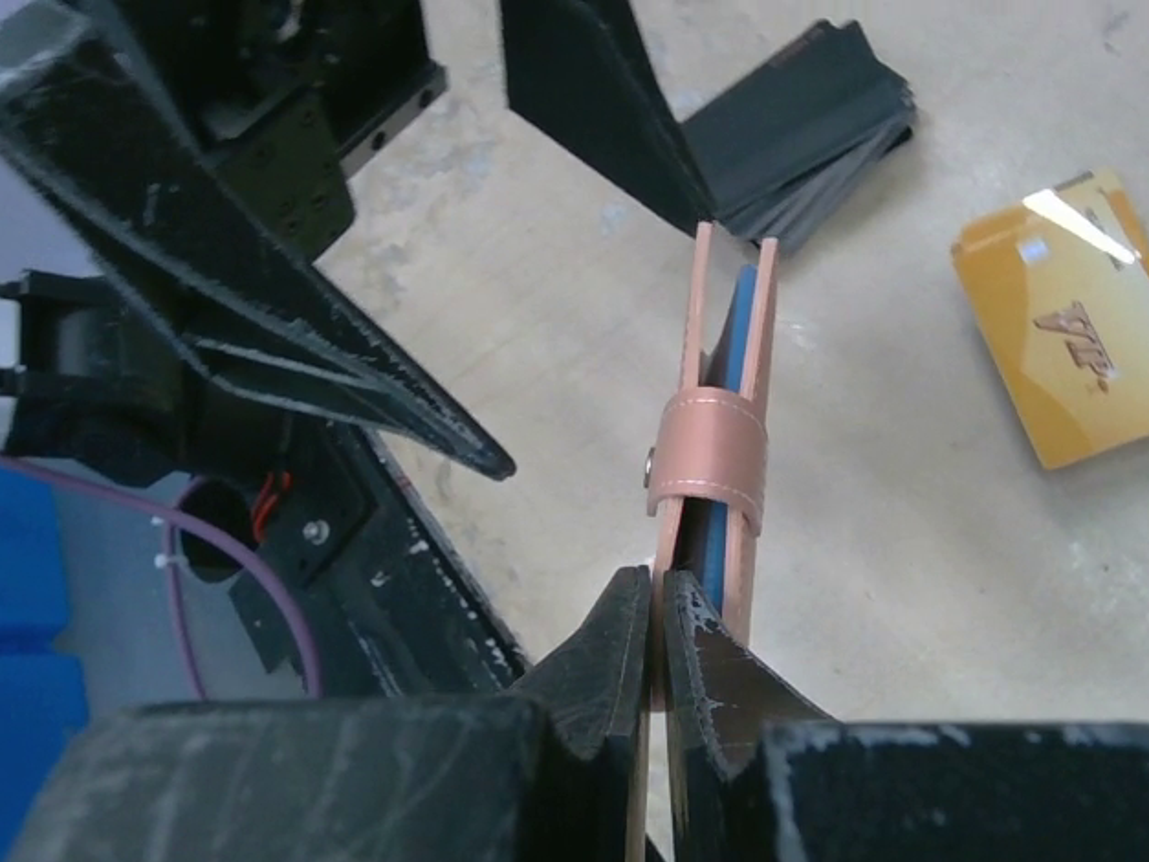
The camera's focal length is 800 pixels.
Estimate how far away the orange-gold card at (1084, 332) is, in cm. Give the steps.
Physical size ≈ 9.4 cm
Opposite edges: (1026, 199), (1132, 441)
Size in the image = √((1132 − 1026)² + (441 − 199)²) = 264 px
Distance from the camera = focal length × physical size ÷ size in the image = 800 × 9.4 ÷ 264 = 28.5 cm
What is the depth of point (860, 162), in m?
0.331
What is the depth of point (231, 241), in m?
0.150
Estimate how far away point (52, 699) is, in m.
0.501
